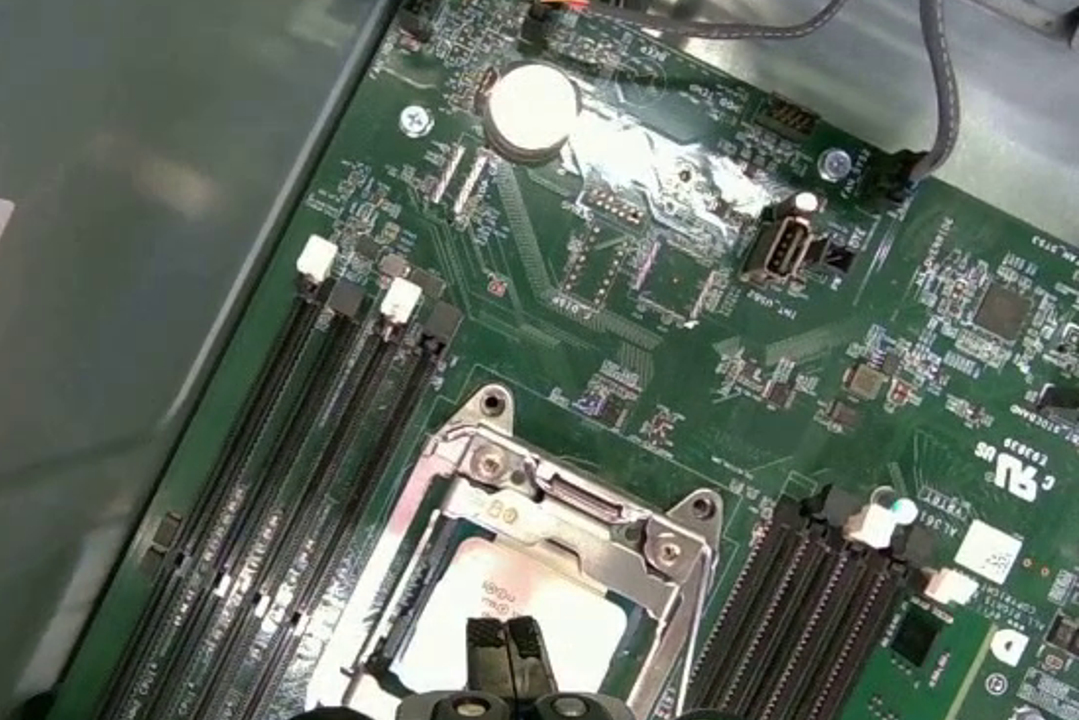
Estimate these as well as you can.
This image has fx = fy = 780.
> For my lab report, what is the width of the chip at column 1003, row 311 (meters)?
0.011
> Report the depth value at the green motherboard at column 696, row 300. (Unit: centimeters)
18.6
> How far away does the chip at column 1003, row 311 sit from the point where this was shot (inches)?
7.3
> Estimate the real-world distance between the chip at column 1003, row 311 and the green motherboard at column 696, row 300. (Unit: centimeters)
7.4
